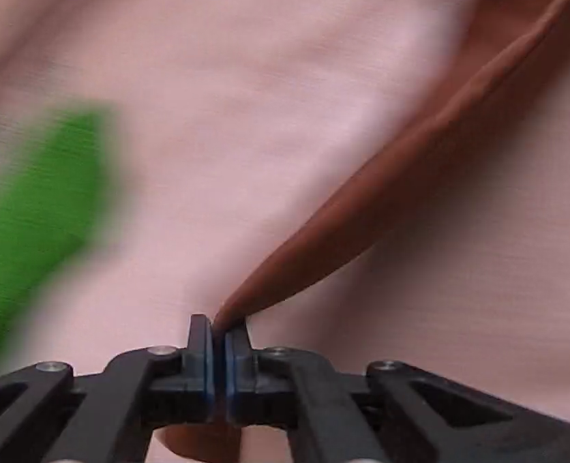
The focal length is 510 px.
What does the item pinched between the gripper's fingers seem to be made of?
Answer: It seems to be made of soft fabric.
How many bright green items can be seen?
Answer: There is one bright green item in view.
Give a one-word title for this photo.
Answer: Grasp
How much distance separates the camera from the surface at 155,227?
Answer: I'd say 31.7 cm.
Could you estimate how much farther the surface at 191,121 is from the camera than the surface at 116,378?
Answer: Around 25.8 cm, I think.
